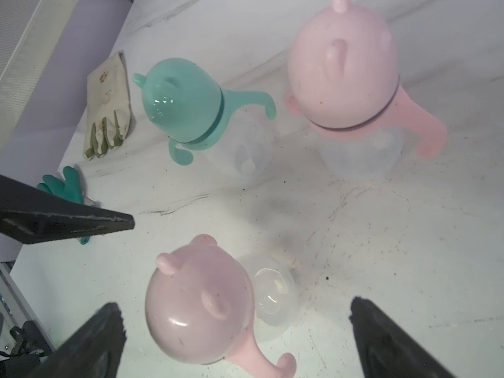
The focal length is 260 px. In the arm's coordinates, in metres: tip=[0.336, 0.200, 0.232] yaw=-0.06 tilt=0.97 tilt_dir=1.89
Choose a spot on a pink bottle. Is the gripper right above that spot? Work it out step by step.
Pink bottle: at (201, 295)
Going straight down, the gripper lands at: (335, 299)
Error right in the image ≈ -0.041 m
Error up in the image ≈ 0.005 m
Image right, in the arm's axes = (cos(yaw), sin(yaw)) = (cos(-0.06), sin(-0.06)) = (0.998, -0.060)
Image up, in the arm's axes = (-sin(yaw), cos(yaw)) = (0.060, 0.998)
Move = error right × image right + error up × image up = -0.041 × (0.998, -0.060) + 0.005 × (0.060, 0.998) = (-0.041, 0.007) m
New position = tip + move = (0.336, 0.200) + (-0.041, 0.007) = (0.295, 0.207) m
Length of the move = √((-0.041)² + 0.007²) = 0.042 m
Lined up (within 0.02 m)? 0.042 ≥ 0.02, so no
